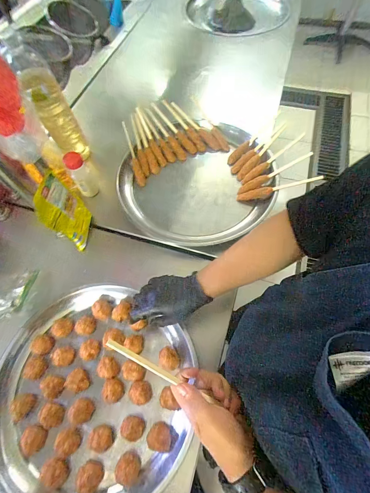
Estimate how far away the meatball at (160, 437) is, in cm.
44.6
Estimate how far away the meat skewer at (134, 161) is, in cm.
72.4
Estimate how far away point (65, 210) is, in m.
0.582
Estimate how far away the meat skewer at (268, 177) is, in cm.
66.2
